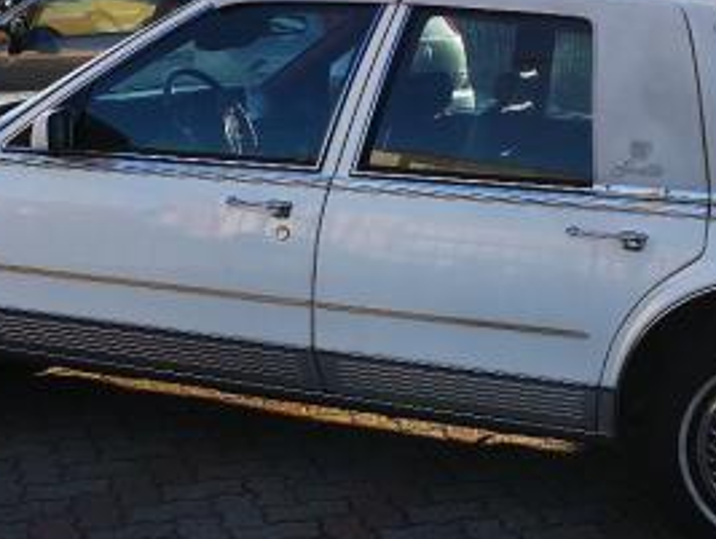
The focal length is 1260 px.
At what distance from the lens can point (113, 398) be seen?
5022 mm

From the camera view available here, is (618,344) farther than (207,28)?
No

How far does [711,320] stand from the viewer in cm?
352

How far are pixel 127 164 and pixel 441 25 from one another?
3.66 ft

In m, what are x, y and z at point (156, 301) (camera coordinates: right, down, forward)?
(-0.64, 0.10, 4.11)

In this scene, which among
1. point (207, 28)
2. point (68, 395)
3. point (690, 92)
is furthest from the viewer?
point (68, 395)

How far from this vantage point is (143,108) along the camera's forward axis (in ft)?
13.8

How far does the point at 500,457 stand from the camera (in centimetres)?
452

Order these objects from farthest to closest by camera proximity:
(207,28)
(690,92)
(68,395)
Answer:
(68,395) > (207,28) > (690,92)

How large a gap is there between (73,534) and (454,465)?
1330 millimetres

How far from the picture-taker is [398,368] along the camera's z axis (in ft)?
12.6

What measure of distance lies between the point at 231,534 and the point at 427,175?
123 cm

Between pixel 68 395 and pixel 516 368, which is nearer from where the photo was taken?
pixel 516 368

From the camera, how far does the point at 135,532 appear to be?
12.6ft

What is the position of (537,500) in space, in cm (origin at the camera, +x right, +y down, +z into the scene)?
(60, 76, 415)

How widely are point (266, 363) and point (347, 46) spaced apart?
103 centimetres

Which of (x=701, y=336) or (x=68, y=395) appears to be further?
(x=68, y=395)

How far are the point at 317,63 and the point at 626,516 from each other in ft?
5.77

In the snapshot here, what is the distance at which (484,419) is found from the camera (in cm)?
384

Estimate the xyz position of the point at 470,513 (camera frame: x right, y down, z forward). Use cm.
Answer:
(36, 78, 403)

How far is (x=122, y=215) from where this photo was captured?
4.10m

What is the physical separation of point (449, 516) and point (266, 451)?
0.79m

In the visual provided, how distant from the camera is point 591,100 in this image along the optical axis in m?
3.64
